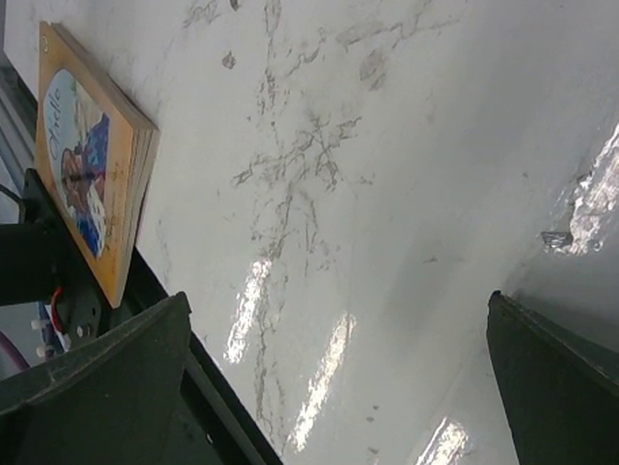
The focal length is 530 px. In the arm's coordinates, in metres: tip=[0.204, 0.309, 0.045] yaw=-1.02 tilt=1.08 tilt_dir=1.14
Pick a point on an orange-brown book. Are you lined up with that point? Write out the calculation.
Orange-brown book: pixel (96, 143)
Where the gripper would land if it went straight down: (417, 296)
Offset right in the image ≈ -0.253 m
Offset up in the image ≈ 0.075 m
Image right, in the arm's axes = (cos(yaw), sin(yaw)) = (cos(-1.02), sin(-1.02)) = (0.523, -0.852)
Image up, in the arm's axes = (-sin(yaw), cos(yaw)) = (0.852, 0.523)
Move = offset right × image right + offset up × image up = -0.253 × (0.523, -0.852) + 0.075 × (0.852, 0.523) = (-0.068, 0.255) m
Goal = tip + move = (0.204, 0.309) + (-0.068, 0.255) = (0.136, 0.564) m
Distance to move = √((-0.068)² + 0.255²) = 0.264 m
Lined up (within 0.02 m)? 0.264 ≥ 0.02, so no
